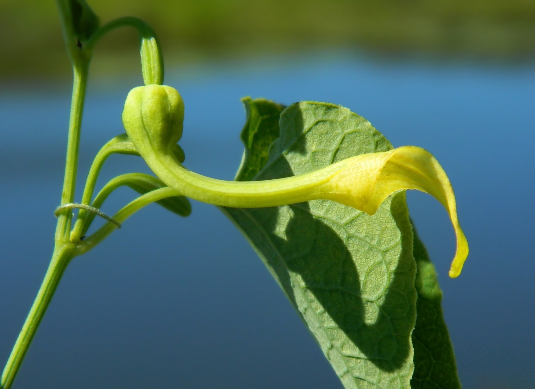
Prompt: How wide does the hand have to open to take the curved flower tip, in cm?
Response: 0.6

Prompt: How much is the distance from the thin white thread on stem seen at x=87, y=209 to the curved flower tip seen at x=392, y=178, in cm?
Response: 2.8

